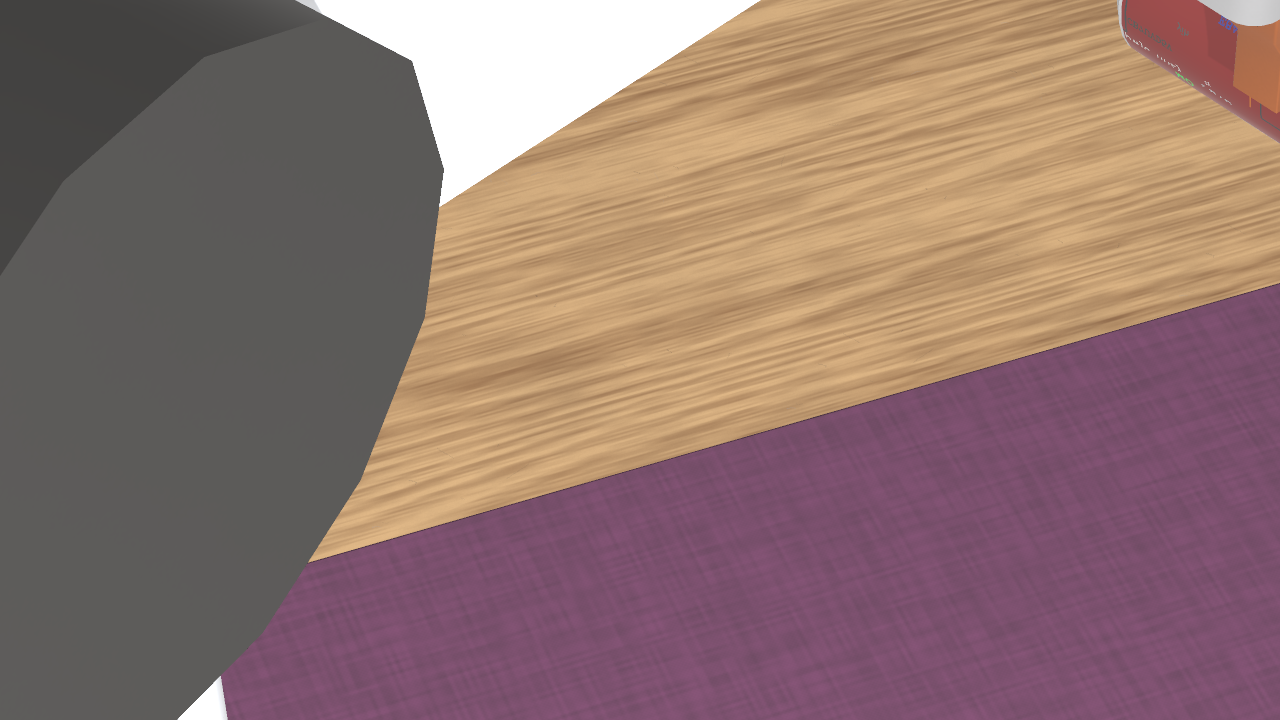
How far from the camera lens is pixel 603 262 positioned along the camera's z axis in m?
2.23

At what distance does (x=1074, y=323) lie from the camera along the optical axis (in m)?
2.21

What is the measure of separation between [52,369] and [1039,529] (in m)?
0.72

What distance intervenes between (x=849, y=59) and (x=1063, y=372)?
1174 mm

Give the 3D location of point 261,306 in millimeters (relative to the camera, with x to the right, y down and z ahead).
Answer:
(-44, -6, 477)

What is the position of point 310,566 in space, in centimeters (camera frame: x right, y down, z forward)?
(-9.2, 5.7, 112.9)

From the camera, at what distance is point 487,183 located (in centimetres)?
227.2

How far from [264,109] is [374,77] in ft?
0.07

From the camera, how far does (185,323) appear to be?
46.4 cm

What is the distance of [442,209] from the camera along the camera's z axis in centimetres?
225.7

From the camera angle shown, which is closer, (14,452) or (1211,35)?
(14,452)

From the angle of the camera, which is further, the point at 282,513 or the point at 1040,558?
the point at 1040,558

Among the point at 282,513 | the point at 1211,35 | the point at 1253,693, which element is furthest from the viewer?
the point at 1253,693

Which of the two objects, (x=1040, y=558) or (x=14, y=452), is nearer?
(x=14, y=452)

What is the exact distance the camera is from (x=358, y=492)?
2.12 meters

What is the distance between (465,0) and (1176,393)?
67.5 cm

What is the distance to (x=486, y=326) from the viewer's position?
2.20 meters

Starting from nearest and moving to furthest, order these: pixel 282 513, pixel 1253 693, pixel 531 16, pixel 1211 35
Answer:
pixel 282 513 → pixel 531 16 → pixel 1211 35 → pixel 1253 693

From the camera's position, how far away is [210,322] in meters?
0.47

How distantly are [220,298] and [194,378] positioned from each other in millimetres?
10

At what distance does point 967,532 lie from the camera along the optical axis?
114.1 centimetres

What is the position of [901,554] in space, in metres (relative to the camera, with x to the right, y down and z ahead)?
(0.073, 0.054, 1.135)
